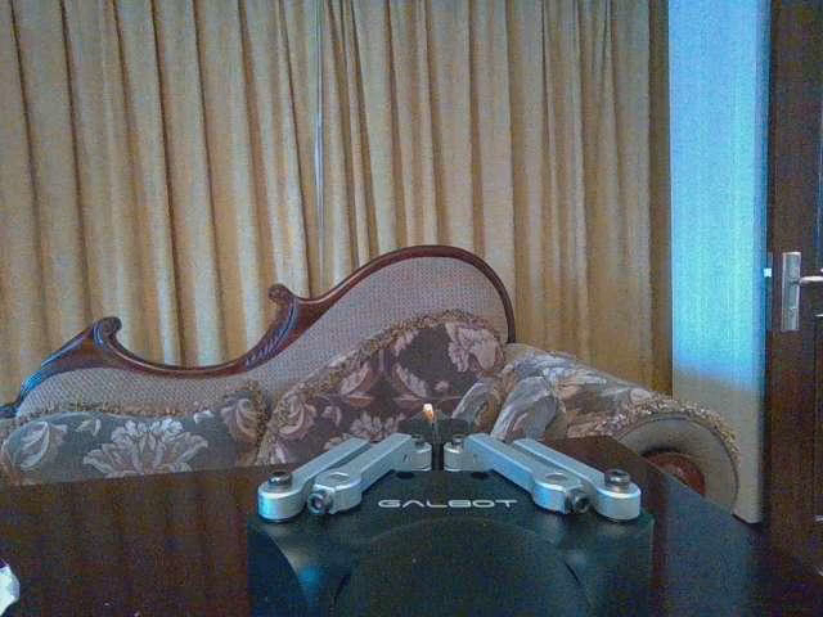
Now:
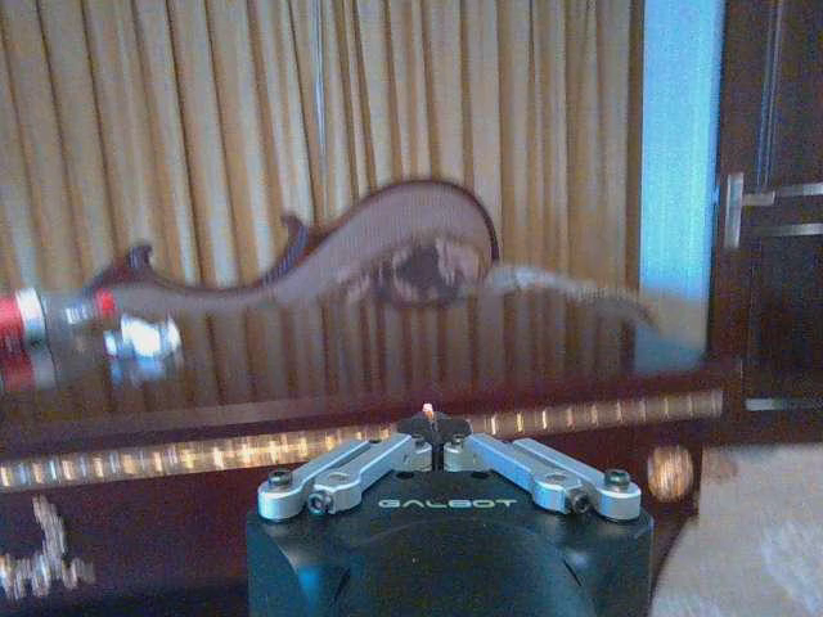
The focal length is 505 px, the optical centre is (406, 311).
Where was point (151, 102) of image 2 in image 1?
[135, 160]
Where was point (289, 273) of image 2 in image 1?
[278, 352]
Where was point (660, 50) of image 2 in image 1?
[689, 110]
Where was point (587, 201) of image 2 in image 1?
[607, 267]
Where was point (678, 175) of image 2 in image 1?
[717, 244]
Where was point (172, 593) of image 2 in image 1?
out of view
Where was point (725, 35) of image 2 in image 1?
[771, 93]
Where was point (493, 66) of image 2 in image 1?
[504, 125]
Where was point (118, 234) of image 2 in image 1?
[92, 306]
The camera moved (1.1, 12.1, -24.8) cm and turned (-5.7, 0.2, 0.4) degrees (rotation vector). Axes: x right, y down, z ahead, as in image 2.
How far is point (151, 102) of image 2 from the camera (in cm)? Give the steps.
Same point in image 1: (135, 160)
Lens distortion: small
Without the rotation = (135, 160) rotated by (5.7, -0.2, -0.4) degrees = (122, 105)
Disparity in x = 122 - 151 = -29 px
Pixels from centre = 122 - 406 = -284 px
Depth = (focal length * move right - pixels from centre * move ahead) / disparity = (505 * 1.1 - (-284) * (-24.8)) / (-29) = (555.5 - 7043.2) / (-29) = -6487.7 / (-29) = 223.7 cm
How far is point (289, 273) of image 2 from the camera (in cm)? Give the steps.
Same point in image 1: (278, 352)
Lens distortion: small
Without the rotation = (278, 352) rotated by (5.7, -0.2, -0.4) degrees = (277, 303)
Disparity in y = 303 - 273 = 30 px
Pixels from centre = 303 - 311 = -8 px
Depth = (focal length * move down - pixels from centre * move ahead) / disparity = (505 * 12.1 - (-8) * (-24.8)) / 30 = (6110.5 - 198.4) / 30 = 5912.1 / 30 = 197.1 cm
